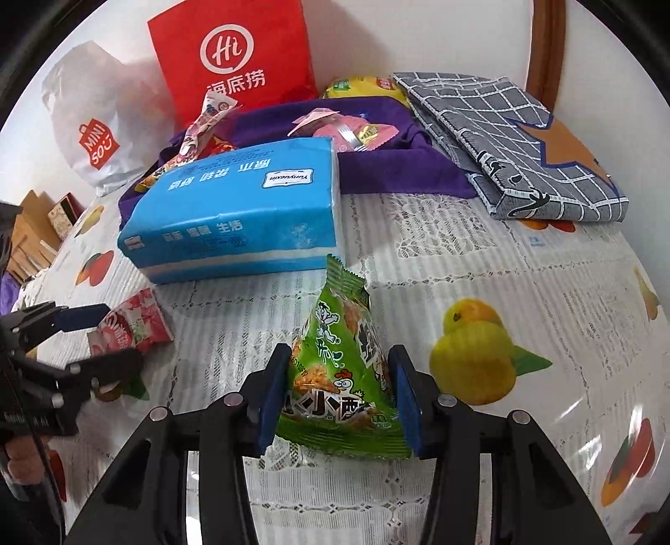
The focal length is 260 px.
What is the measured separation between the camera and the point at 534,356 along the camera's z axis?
0.372 feet

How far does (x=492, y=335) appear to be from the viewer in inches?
4.97

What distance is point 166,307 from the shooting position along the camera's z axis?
15.7 centimetres

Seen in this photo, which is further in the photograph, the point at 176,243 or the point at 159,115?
the point at 159,115

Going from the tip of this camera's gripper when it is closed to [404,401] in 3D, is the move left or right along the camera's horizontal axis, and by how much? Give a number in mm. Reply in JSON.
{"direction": "right", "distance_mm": 22}

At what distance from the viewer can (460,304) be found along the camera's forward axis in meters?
0.14

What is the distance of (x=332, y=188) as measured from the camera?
12.4 cm

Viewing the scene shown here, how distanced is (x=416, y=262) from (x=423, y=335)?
0.166 ft

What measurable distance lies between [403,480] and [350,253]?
5.37 inches

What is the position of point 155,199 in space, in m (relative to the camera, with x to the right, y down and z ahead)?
(-0.127, -0.059, 0.138)

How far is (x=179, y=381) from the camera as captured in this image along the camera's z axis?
0.12m

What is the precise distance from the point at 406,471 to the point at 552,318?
0.13 metres

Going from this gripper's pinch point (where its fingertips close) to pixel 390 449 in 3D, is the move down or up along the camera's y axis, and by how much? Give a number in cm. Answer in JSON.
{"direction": "down", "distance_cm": 3.3}

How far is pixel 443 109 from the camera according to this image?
8.13 inches

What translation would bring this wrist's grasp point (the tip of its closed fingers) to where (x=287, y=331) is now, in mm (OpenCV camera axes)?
(-30, -11, 11)

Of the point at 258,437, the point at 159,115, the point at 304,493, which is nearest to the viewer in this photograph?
the point at 258,437

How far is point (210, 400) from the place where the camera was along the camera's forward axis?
0.12 metres

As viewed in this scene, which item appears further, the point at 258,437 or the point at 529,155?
the point at 529,155

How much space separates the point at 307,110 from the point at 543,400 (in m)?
0.41

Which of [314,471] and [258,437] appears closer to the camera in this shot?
[258,437]

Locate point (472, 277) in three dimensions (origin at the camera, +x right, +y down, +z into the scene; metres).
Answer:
(0.085, -0.005, 0.150)

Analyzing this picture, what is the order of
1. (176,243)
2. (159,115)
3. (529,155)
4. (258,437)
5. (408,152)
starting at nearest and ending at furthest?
(258,437) < (176,243) < (408,152) < (529,155) < (159,115)

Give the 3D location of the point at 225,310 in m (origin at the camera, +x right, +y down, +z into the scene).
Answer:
(-0.072, 0.016, 0.152)

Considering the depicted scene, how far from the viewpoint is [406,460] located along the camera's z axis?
9.2cm

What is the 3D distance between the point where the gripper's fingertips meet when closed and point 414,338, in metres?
0.04

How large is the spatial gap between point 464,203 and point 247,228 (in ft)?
0.56

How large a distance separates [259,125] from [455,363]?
381 millimetres
